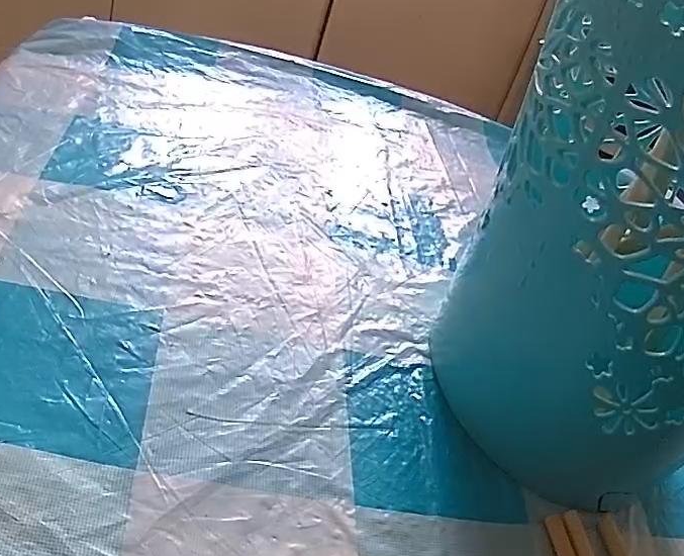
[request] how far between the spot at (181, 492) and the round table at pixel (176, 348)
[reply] 0.05 m
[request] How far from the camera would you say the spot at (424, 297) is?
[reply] 0.23 m
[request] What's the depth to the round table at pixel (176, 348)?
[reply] 0.17 m
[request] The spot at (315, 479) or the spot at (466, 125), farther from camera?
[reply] The spot at (466, 125)
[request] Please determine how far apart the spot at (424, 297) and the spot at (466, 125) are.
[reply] 0.19 m
